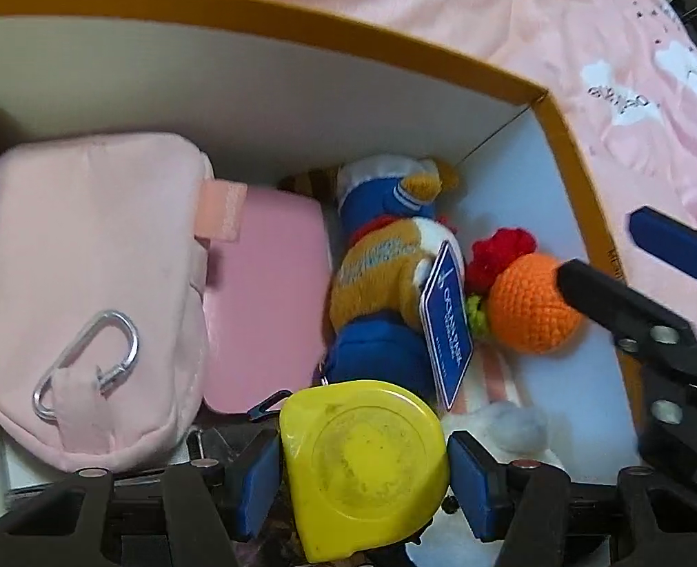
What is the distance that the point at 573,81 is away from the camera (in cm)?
48.7

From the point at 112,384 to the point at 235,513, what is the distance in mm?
77

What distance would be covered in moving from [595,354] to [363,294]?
10.4 cm

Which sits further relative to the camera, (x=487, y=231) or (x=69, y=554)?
(x=487, y=231)

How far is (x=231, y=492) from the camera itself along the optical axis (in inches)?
3.96

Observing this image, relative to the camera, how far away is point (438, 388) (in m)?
0.185

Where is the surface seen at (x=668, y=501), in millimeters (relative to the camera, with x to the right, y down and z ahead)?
(58, 39, 74)

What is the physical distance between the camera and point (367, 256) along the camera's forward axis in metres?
0.208

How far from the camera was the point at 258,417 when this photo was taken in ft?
0.626

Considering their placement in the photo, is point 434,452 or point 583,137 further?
point 583,137

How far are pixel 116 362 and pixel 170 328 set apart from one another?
0.022 metres

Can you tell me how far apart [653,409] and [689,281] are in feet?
0.580

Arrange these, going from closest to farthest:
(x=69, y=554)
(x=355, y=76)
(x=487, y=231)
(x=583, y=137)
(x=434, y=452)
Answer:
1. (x=69, y=554)
2. (x=434, y=452)
3. (x=355, y=76)
4. (x=487, y=231)
5. (x=583, y=137)

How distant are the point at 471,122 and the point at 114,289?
0.579 feet

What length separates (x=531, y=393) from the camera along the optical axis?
0.232 meters

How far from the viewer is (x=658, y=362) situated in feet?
0.406

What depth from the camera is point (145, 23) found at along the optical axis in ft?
0.457

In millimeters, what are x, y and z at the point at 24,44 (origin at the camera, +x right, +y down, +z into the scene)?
(-104, -78, 127)

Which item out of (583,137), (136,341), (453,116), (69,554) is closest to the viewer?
(69,554)

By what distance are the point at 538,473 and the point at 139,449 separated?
120 mm

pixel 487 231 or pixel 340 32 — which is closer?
pixel 340 32

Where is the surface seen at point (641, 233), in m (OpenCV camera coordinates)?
(0.111, -0.021, 0.173)

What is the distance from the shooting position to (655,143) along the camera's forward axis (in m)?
0.478
